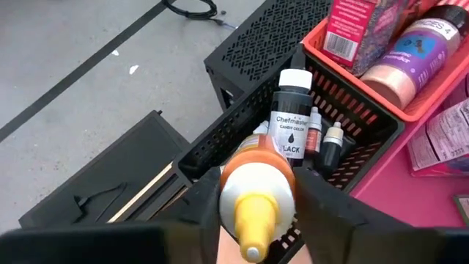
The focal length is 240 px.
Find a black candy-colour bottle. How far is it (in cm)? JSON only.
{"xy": [292, 125], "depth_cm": 19.3}
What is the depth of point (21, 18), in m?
1.497
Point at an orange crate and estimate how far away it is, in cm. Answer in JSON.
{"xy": [360, 85], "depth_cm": 19.2}
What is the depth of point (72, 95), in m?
1.284
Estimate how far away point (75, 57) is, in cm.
136.3
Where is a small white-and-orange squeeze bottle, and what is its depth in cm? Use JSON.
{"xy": [252, 192], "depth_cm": 8.1}
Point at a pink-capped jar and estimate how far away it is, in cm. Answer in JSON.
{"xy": [410, 54], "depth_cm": 20.4}
